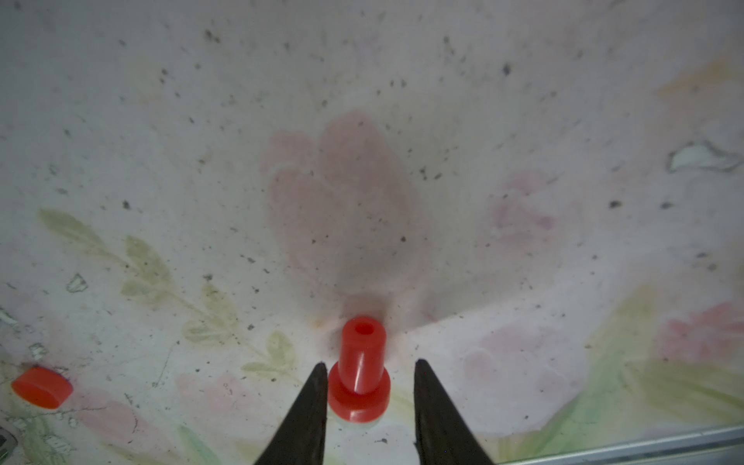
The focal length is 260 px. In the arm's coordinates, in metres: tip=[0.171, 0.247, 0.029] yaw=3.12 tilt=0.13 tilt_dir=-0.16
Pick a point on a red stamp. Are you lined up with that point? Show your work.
Red stamp: at (360, 374)
Where the gripper would land: (370, 375)
Error right in the picture ≈ -0.003 m
Error up in the picture ≈ 0.000 m
Picture right, in the arm's axes = (cos(yaw), sin(yaw)) = (cos(3.12), sin(3.12)) = (-1.000, 0.022)
Picture up, in the arm's axes = (-sin(yaw), cos(yaw)) = (-0.022, -1.000)
Move = error right × picture right + error up × picture up = -0.003 × (-1.000, 0.022) + 0.000 × (-0.022, -1.000) = (0.003, 0.000) m
New position = tip + move = (0.171, 0.247) + (0.003, 0.000) = (0.174, 0.247) m
Distance to move = √(0.003² + 0.000²) = 0.003 m
Lined up (within 0.02 m)? 0.003 < 0.02, so yes
